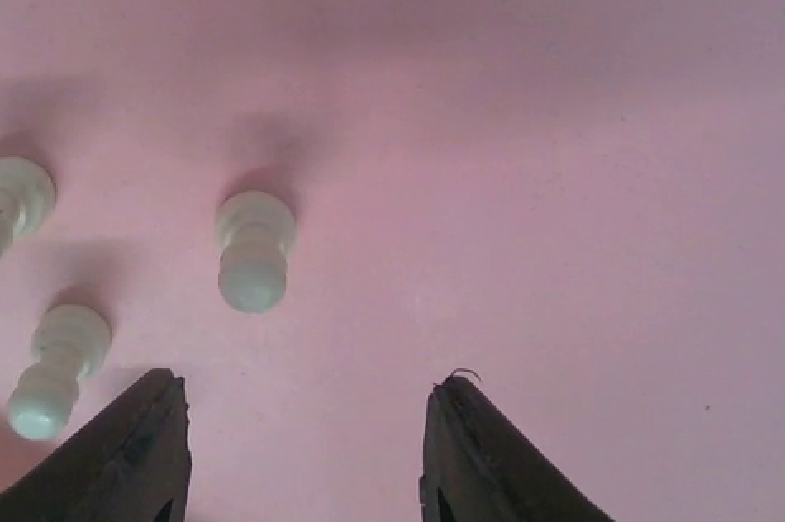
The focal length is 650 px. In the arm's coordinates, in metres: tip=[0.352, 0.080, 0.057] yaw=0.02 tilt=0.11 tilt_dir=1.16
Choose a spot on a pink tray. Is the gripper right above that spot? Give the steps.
Pink tray: at (511, 27)
Where the gripper would land: (304, 272)
Error right in the image: about 0.039 m
Error up in the image: about 0.051 m
Image right, in the arm's axes = (cos(yaw), sin(yaw)) = (cos(0.02), sin(0.02)) = (1.000, 0.020)
Image up, in the arm's axes = (-sin(yaw), cos(yaw)) = (-0.020, 1.000)
Move = error right * image right + error up * image up = 0.039 * (1.000, 0.020) + 0.051 * (-0.020, 1.000) = (0.038, 0.052) m
Goal = tip + move = (0.352, 0.080) + (0.038, 0.052) = (0.390, 0.132) m
Distance to move = sqrt(0.038^2 + 0.052^2) = 0.064 m
Lined up (within 0.02 m)? 0.064 >= 0.02, so no
